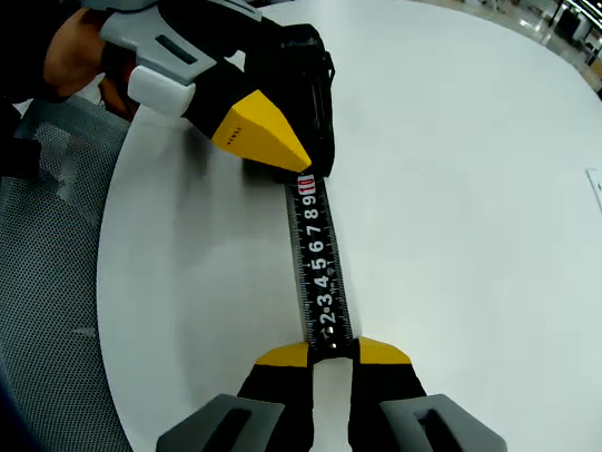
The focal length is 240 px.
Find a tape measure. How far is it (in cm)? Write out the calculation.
Location: (315, 251)
Opposite edges: (296, 269), (339, 262)
Span in pixels = √((339 − 296)² + (269 − 262)²) = 44 px
True span ≈ 2.2 cm
Distance = focal length × true span ÷ span in pixels = 240 × 2.2 ÷ 44 = 12.0 cm
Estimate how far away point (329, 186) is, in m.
0.153
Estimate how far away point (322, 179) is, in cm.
13.9
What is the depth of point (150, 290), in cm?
13.0
